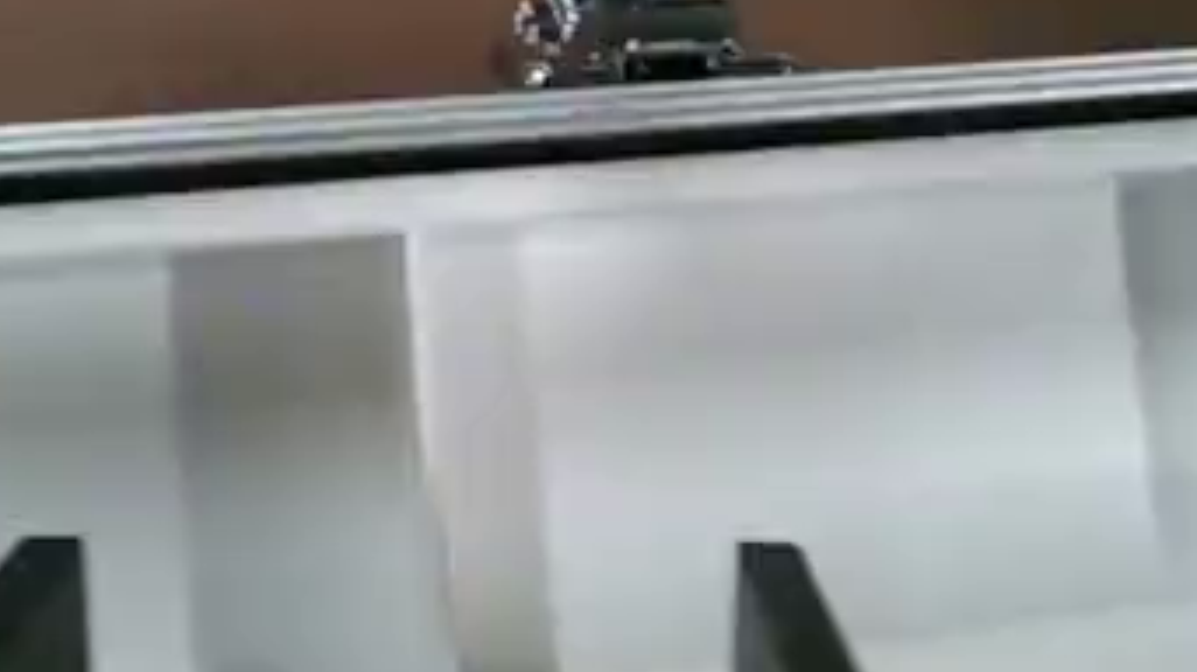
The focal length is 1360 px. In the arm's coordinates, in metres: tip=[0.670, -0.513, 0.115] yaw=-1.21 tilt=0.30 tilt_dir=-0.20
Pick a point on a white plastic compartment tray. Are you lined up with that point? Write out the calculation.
White plastic compartment tray: pixel (1139, 428)
Going straight down, the gripper lands at: (397, 543)
Offset right in the picture ≈ 0.110 m
Offset up in the picture ≈ 0.013 m
Picture right, in the arm's axes = (cos(yaw), sin(yaw)) = (cos(-1.21), sin(-1.21)) = (0.353, -0.936)
Picture up, in the arm's axes = (-sin(yaw), cos(yaw)) = (0.936, 0.353)
Move = offset right · picture right + offset up · picture up = 0.110 · (0.353, -0.936) + 0.013 · (0.936, 0.353) = (0.051, -0.098) m
New position = tip + move = (0.670, -0.513) + (0.051, -0.098) = (0.721, -0.611) m
Length of the move = √(0.051² + (-0.098)²) = 0.110 m
Lined up (within 0.02 m)? 0.110 ≥ 0.02, so no
